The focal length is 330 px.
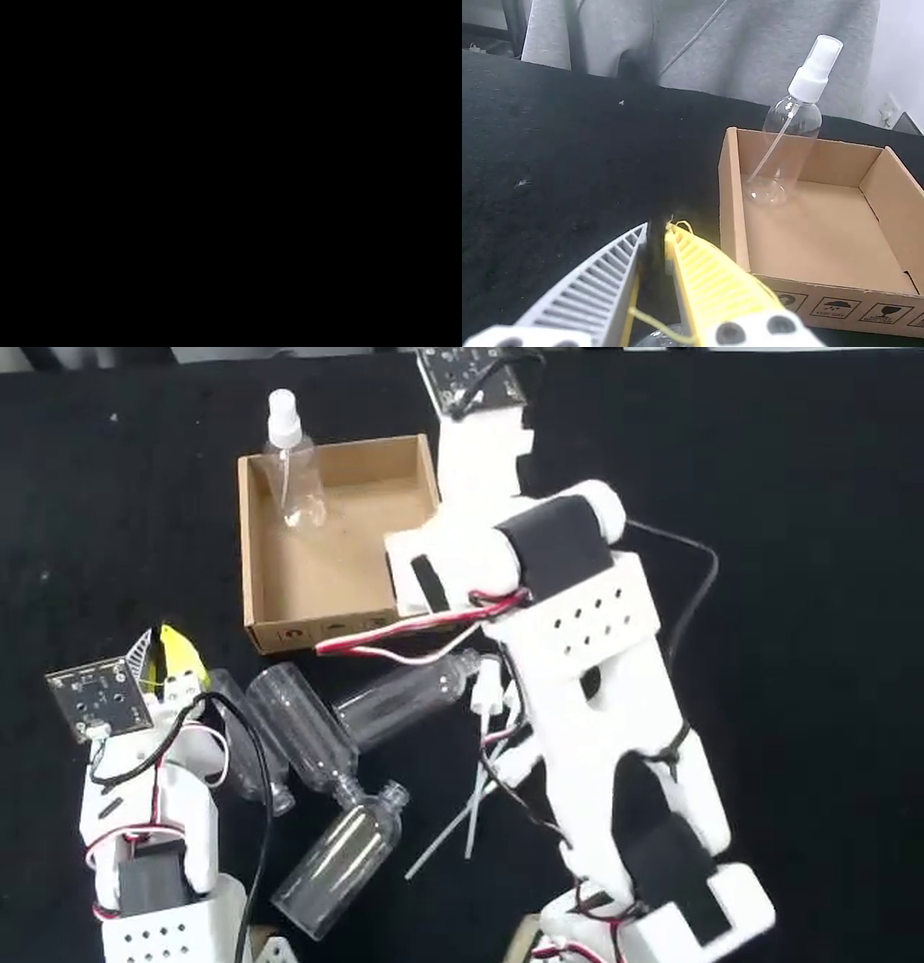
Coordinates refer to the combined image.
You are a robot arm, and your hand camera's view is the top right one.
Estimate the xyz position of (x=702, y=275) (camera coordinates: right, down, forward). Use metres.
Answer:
(0.006, 0.033, 0.102)

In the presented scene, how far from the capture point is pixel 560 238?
25.9 centimetres

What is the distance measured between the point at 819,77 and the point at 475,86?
402mm

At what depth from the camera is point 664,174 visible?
333 mm

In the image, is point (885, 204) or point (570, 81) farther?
point (570, 81)

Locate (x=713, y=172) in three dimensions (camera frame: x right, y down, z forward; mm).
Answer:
(31, 3, 346)

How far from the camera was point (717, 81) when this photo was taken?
52.9 cm

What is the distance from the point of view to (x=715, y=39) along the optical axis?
492 mm

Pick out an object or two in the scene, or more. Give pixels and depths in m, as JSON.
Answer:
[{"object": "box", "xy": [730, 195], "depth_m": 0.251}]

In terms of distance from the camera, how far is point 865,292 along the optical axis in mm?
192

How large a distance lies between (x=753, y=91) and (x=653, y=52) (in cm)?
17.3

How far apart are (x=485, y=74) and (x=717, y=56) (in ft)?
1.07

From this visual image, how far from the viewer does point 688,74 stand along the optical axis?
52.5cm

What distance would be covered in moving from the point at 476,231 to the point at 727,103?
337 mm

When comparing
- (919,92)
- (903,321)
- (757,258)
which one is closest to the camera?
(903,321)

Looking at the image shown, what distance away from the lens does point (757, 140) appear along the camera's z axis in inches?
12.02

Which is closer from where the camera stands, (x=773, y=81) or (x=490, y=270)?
(x=490, y=270)

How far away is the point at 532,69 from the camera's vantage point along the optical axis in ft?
1.52
